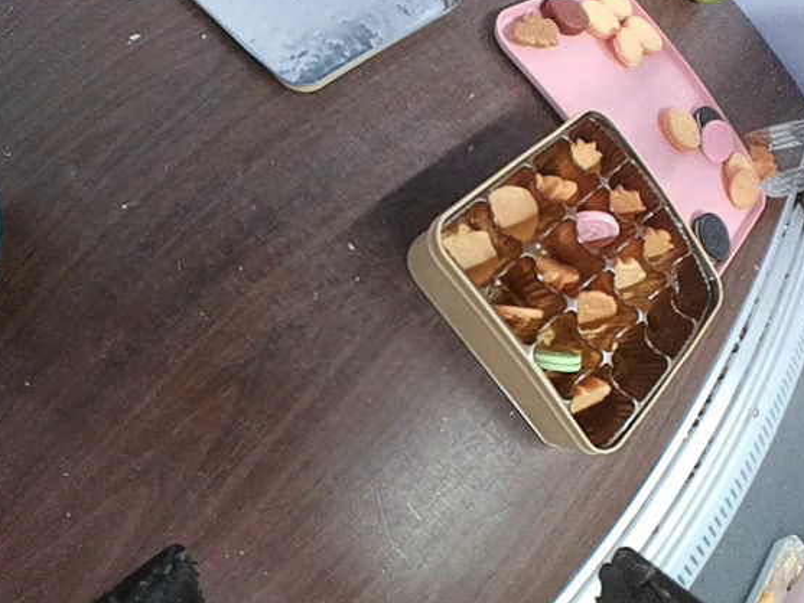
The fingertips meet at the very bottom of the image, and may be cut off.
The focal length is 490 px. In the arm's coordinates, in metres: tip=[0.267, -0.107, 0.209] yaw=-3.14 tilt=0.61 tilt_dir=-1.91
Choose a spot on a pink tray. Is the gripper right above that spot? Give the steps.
Pink tray: at (579, 74)
Going straight down, the gripper lands at: (324, 462)
Gap right in the image ≈ 0.212 m
Gap up in the image ≈ 0.322 m
Image right, in the arm's axes = (cos(yaw), sin(yaw)) = (cos(-3.14), sin(-3.14)) = (-1.000, -0.002)
Image up, in the arm's axes = (-sin(yaw), cos(yaw)) = (0.002, -1.000)
Move = gap right × image right + gap up × image up = 0.212 × (-1.000, -0.002) + 0.322 × (0.002, -1.000) = (-0.211, -0.322) m
Goal = tip + move = (0.267, -0.107) + (-0.211, -0.322) = (0.056, -0.429) m
Distance to move = √((-0.211)² + (-0.322)²) = 0.385 m
Lined up (within 0.02 m)? 0.385 ≥ 0.02, so no
